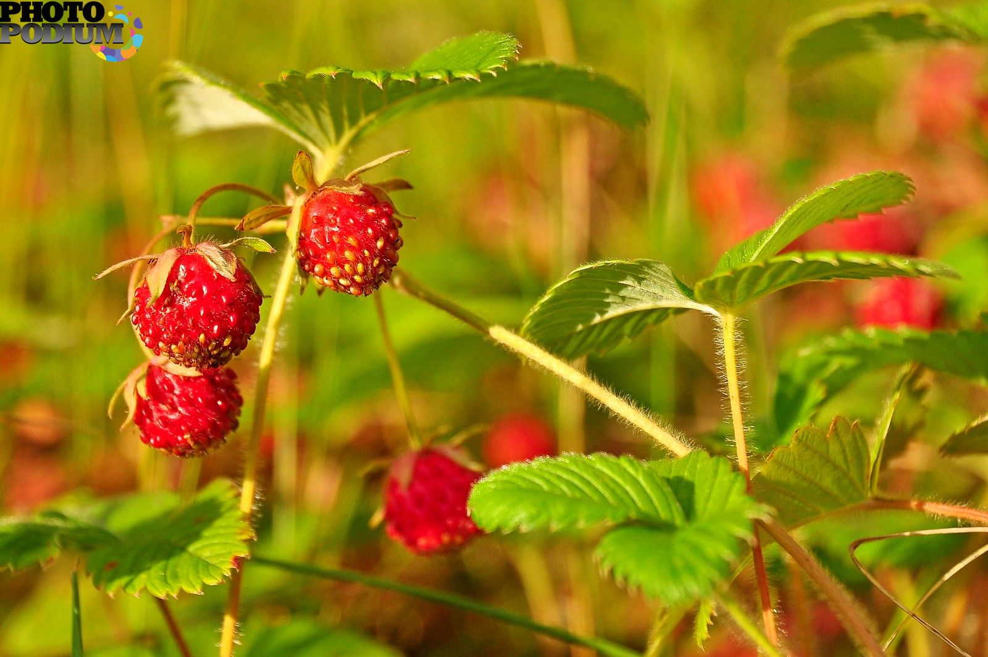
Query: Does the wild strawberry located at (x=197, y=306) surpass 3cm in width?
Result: No.
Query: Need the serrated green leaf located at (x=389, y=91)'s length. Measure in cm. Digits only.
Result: 5.2
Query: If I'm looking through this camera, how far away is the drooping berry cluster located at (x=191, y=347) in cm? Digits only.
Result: 13.2
